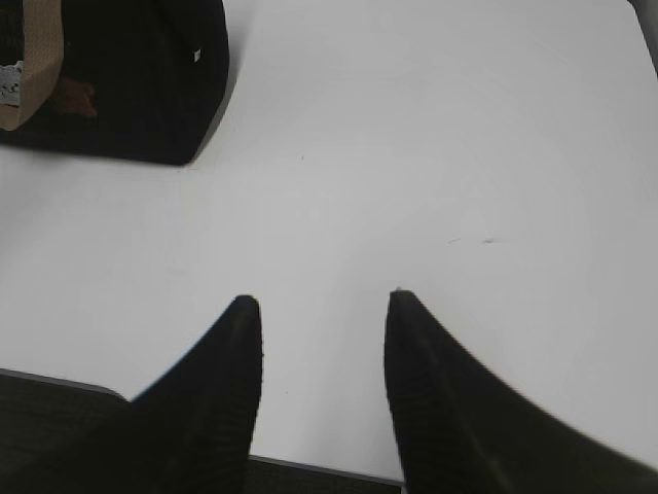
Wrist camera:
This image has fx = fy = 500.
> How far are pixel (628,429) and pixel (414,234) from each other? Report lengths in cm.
17.6
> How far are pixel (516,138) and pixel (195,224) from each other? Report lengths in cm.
26.5
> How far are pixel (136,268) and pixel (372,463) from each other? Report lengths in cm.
21.0
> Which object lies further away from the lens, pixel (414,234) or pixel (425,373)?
pixel (414,234)
